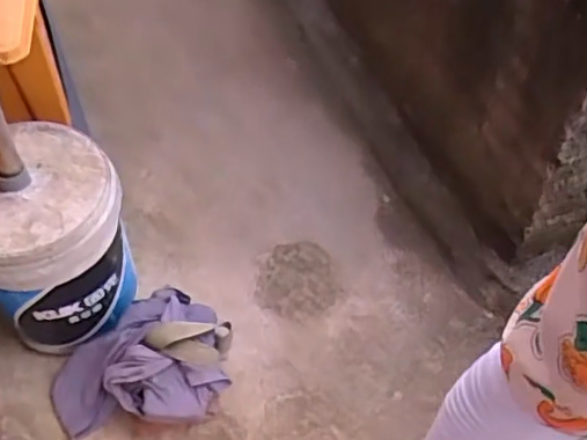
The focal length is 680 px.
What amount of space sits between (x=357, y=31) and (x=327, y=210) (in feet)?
1.334

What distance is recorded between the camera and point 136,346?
3.859ft

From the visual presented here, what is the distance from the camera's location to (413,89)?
59.90 inches

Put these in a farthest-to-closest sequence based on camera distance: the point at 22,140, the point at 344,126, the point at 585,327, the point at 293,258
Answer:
the point at 344,126, the point at 293,258, the point at 22,140, the point at 585,327

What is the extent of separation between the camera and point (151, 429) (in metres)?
1.230

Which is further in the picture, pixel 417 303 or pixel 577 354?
pixel 417 303

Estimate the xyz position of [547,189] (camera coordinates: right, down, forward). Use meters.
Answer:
(0.436, -0.053, 1.167)

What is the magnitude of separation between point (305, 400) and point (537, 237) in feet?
1.749

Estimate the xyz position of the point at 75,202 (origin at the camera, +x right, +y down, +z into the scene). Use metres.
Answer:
(-0.344, -0.028, 1.076)

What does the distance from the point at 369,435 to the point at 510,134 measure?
59.3 centimetres

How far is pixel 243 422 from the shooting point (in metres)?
1.240

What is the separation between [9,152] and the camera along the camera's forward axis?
104.6 cm

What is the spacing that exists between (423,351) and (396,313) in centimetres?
9.7

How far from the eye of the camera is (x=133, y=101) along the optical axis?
5.234 feet

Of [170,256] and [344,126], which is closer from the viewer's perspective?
[170,256]

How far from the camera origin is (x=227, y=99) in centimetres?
169.4

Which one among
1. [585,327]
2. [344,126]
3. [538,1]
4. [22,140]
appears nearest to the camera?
[585,327]

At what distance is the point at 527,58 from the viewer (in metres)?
1.068

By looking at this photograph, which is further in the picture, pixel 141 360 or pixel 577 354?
pixel 141 360

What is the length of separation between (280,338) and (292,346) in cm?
2.8

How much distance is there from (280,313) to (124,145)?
0.535 meters

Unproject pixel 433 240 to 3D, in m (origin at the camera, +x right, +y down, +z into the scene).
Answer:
(0.293, 0.043, 1.417)

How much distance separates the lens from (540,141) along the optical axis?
3.731 ft
